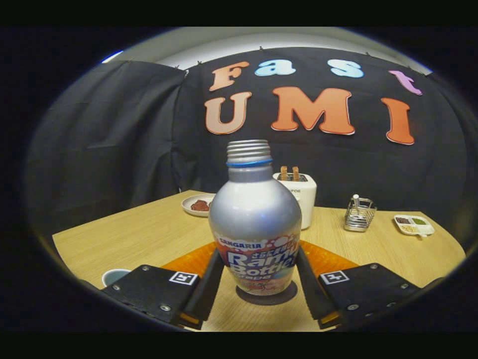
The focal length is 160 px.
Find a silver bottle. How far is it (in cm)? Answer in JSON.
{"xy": [256, 212], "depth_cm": 9.2}
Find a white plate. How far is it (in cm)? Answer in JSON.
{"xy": [198, 212], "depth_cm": 50.3}
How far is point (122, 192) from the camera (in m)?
0.611
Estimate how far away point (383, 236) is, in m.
0.349
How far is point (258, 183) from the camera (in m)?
0.101
